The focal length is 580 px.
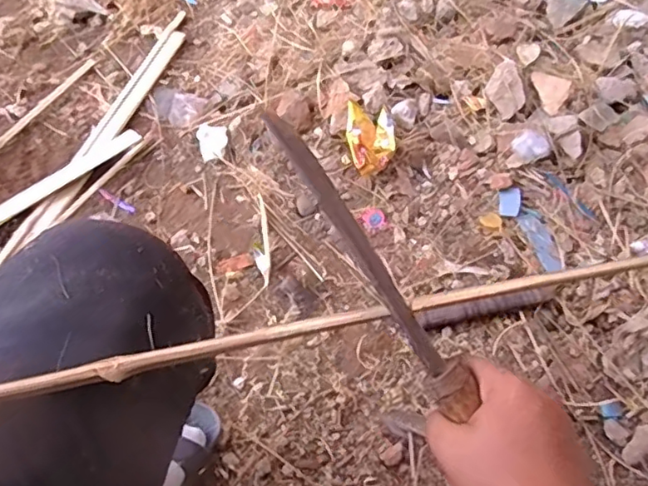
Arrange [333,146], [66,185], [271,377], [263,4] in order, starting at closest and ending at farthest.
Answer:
[271,377] < [66,185] < [333,146] < [263,4]

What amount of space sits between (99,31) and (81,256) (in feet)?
2.881

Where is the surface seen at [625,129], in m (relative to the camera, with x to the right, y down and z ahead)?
(0.546, -0.205, 1.057)

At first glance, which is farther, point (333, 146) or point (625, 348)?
point (333, 146)

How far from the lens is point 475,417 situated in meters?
0.378

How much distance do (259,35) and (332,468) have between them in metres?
0.806

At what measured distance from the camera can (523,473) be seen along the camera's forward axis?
0.339m

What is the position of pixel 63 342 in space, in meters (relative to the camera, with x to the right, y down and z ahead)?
(-0.174, 0.066, 0.386)

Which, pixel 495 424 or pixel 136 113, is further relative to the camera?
pixel 136 113

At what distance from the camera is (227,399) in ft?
2.605

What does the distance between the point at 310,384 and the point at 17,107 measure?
70.8 cm

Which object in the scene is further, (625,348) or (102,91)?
(102,91)

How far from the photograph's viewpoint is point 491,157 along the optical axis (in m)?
1.037

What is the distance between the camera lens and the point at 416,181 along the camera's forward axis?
39.84 inches

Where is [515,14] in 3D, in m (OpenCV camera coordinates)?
(0.394, -0.471, 1.202)

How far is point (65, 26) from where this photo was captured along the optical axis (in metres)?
1.123

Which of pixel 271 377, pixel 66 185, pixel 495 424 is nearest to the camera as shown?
pixel 495 424

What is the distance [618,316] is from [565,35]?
60.1 centimetres

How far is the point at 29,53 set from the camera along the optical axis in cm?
108.3

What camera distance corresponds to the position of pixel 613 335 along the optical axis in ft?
2.915

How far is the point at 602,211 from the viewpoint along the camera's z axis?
98.9 centimetres

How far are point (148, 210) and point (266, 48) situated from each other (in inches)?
16.05

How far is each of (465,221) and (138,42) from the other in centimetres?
72.6
